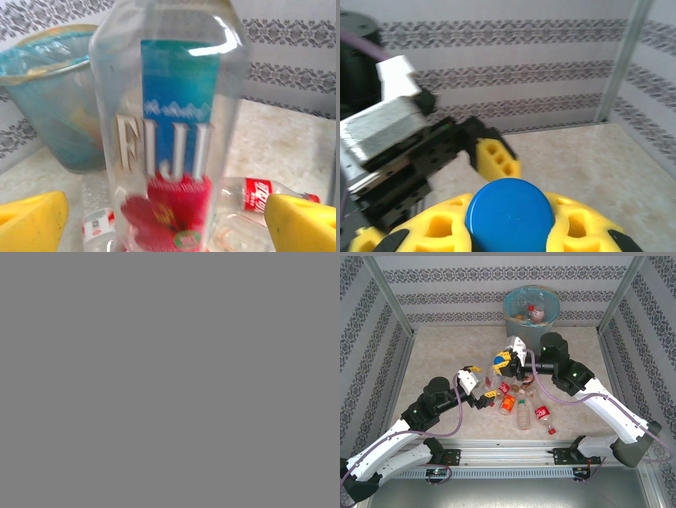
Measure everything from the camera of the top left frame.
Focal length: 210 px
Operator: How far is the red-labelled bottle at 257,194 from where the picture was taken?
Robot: 36.9 cm
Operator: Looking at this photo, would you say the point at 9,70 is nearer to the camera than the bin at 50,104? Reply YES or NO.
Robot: NO
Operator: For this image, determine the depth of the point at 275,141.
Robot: 54.3 cm
